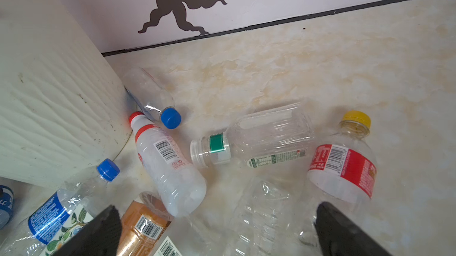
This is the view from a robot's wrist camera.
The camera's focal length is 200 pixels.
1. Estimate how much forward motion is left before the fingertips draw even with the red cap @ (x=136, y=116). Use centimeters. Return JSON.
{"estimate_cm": 25.2}
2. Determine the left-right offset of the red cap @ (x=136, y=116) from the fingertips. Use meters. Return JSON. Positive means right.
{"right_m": -0.142}
